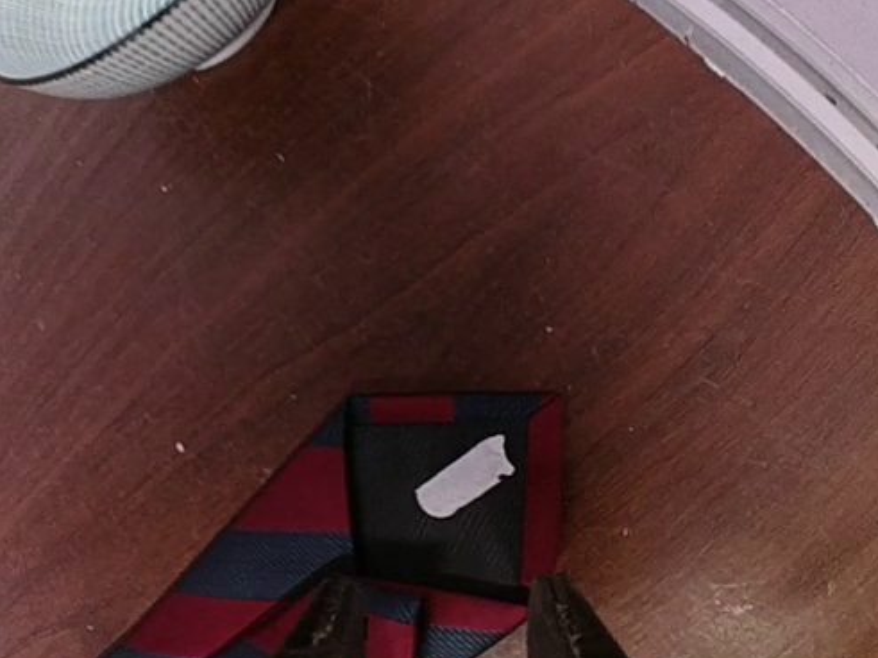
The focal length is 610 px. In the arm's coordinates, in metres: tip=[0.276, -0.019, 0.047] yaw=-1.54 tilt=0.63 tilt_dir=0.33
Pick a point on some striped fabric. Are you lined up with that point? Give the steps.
Striped fabric: pixel (202, 648)
Spot straight below the gripper: (478, 554)
Error right in the image ≈ -0.074 m
Error up in the image ≈ -0.035 m
Image right, in the arm's axes = (cos(yaw), sin(yaw)) = (cos(-1.54), sin(-1.54)) = (0.031, -1.000)
Image up, in the arm's axes = (-sin(yaw), cos(yaw)) = (1.000, 0.031)
Move = error right * image right + error up * image up = -0.074 * (0.031, -1.000) + (-0.035) * (1.000, 0.031) = (-0.037, 0.073) m
Goal = tip + move = (0.276, -0.019) + (-0.037, 0.073) = (0.239, 0.054) m
Distance to move = sqrt((-0.037)^2 + 0.073^2) = 0.082 m
Lined up (within 0.02 m)? 0.082 >= 0.02, so no
